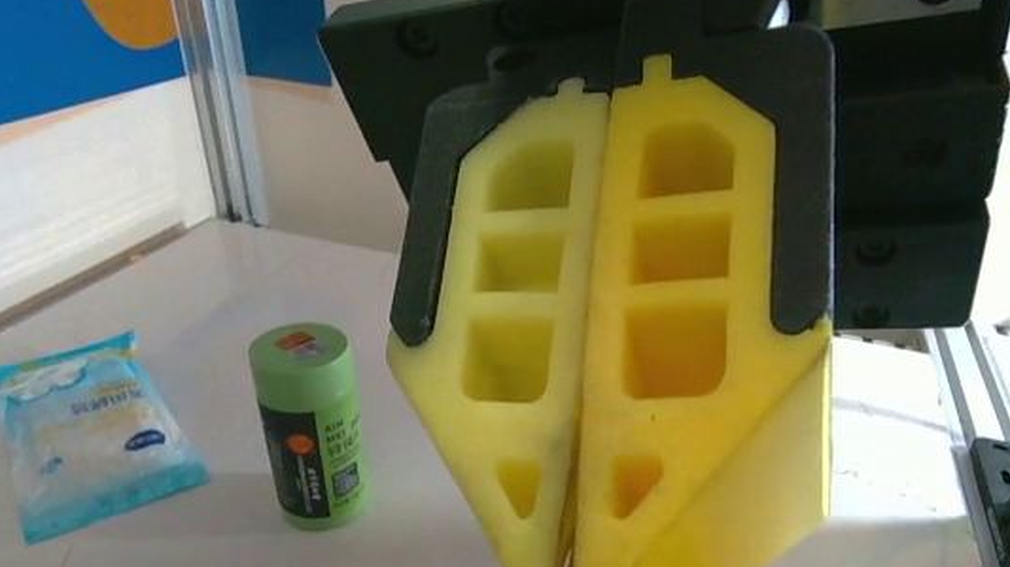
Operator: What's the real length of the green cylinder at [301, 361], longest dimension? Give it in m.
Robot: 0.114 m.
